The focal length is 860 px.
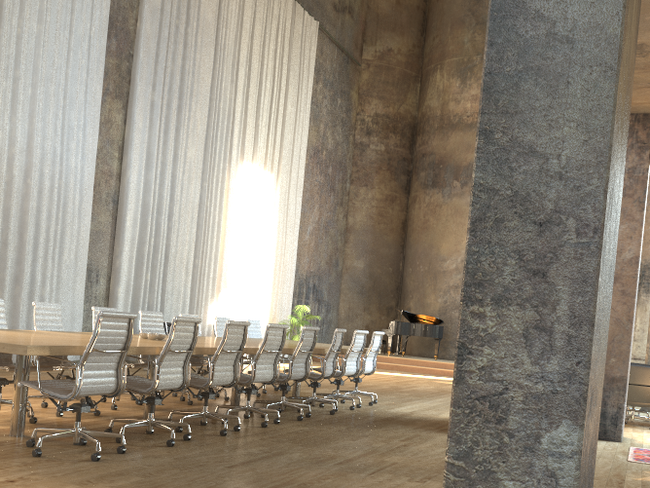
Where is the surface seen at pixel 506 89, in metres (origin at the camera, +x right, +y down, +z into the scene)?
(0.61, -0.52, 2.96)

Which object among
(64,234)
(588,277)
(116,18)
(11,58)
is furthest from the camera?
(116,18)

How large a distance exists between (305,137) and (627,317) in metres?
13.4

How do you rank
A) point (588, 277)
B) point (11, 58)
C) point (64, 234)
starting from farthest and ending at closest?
point (64, 234)
point (11, 58)
point (588, 277)

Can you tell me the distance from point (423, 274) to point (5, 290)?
49.1ft

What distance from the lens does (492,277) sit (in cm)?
290

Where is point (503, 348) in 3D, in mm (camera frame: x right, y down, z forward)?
(601, 350, 2852)

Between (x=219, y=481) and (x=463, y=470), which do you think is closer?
(x=463, y=470)

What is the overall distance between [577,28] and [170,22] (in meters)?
14.0

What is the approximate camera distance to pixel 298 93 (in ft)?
70.8

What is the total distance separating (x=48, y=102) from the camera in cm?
1297

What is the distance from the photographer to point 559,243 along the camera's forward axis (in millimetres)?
2833

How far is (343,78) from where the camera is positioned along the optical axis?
82.1 feet

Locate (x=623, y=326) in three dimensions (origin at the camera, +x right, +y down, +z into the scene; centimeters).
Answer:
(350, 97, 996)

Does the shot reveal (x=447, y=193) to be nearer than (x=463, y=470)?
No

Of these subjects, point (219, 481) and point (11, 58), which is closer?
point (219, 481)

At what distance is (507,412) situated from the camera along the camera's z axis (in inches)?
111

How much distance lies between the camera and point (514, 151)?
2924 millimetres

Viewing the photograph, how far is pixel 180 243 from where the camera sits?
16643 millimetres

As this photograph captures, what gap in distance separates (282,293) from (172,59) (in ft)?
23.4

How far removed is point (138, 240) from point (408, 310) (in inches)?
469

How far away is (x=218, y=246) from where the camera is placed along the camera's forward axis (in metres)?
18.0

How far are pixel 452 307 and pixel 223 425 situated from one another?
1680 centimetres
